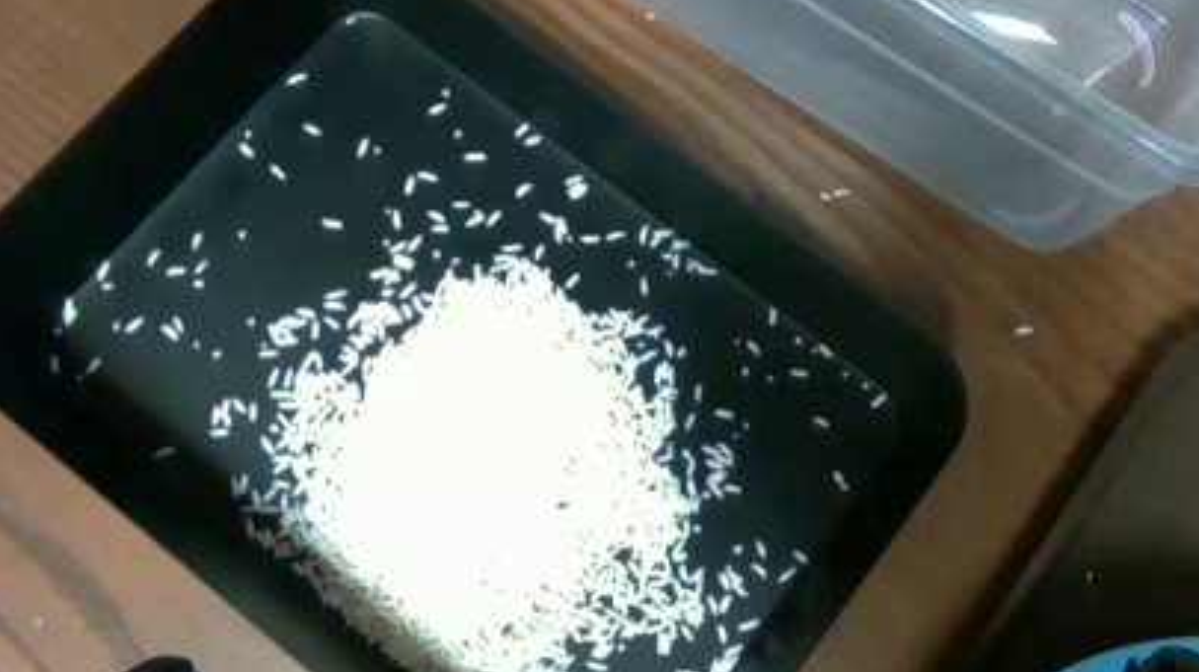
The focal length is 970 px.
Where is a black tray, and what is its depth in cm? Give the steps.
Pixel: (336, 10)
Edges: (120, 95), (803, 659)
Size in pixels = √((803 - 120)² + (659 - 95)²) = 886 px
True size ≈ 28.0 cm
Distance from the camera = focal length · true size / size in pixels = 970 · 28.0 / 886 = 30.7 cm
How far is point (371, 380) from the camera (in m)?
0.32
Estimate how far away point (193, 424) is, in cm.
31.3
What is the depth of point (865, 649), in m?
0.31
